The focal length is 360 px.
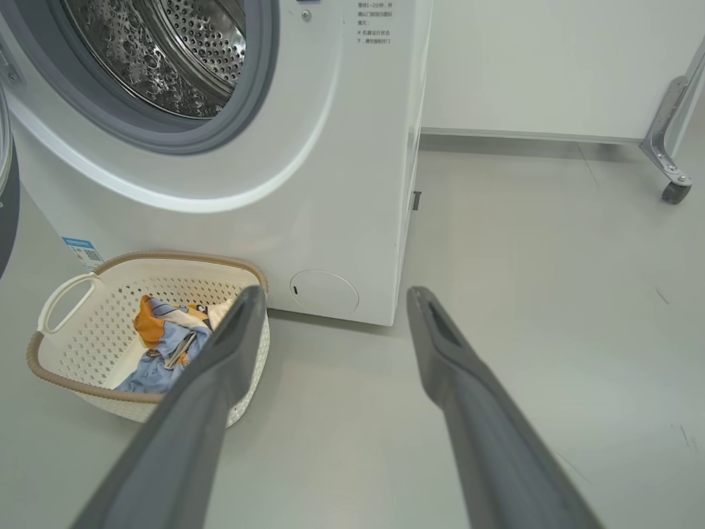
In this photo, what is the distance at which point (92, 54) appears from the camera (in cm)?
44.8

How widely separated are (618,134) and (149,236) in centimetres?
108.9

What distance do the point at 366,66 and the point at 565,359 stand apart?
0.501 metres

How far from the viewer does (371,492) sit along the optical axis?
16.49 inches

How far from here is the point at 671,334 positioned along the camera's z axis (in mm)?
592

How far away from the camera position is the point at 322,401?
508 millimetres

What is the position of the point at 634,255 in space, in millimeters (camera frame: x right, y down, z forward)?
(549, -17, 735)

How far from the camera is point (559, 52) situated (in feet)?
2.810

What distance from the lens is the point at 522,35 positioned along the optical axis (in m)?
0.850

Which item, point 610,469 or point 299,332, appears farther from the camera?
point 299,332

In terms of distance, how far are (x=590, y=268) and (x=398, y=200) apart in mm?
499

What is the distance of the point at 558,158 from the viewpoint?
1.031 metres

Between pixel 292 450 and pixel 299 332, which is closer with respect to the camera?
pixel 292 450

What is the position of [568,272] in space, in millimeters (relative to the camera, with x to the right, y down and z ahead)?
(401, 16, 701)

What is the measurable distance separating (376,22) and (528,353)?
1.621 ft

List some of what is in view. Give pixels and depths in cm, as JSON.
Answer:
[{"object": "wheel", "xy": [676, 193], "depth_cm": 84.9}]

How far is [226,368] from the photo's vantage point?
0.074 meters

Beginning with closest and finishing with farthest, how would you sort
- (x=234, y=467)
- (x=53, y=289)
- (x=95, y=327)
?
(x=234, y=467) < (x=95, y=327) < (x=53, y=289)
